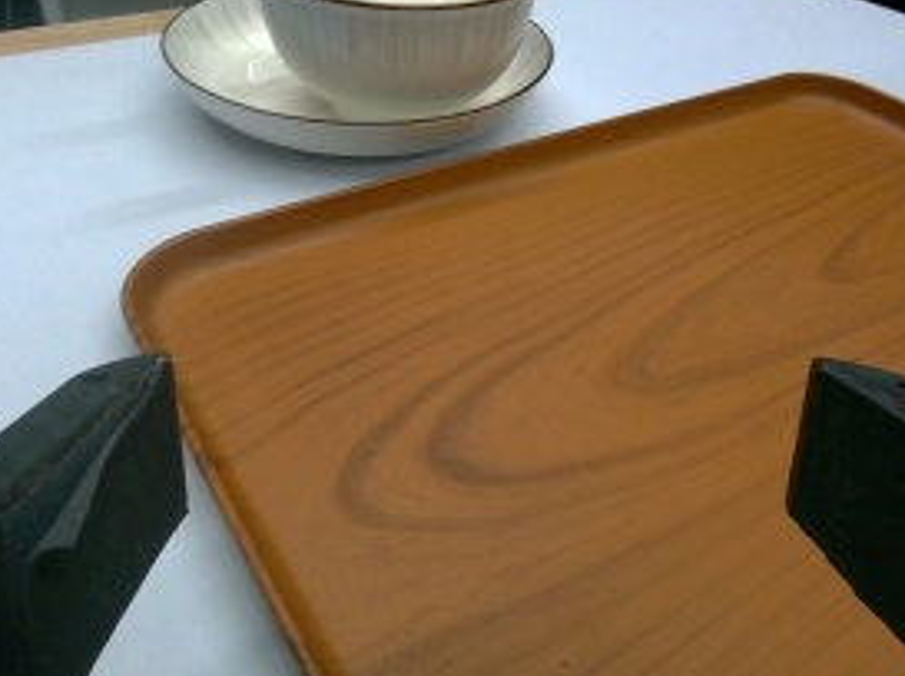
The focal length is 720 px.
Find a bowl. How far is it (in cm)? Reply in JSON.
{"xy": [399, 31], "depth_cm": 25.8}
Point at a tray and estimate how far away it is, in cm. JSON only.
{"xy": [492, 346], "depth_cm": 23.0}
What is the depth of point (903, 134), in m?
0.353
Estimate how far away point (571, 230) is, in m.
0.280
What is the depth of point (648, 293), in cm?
25.4
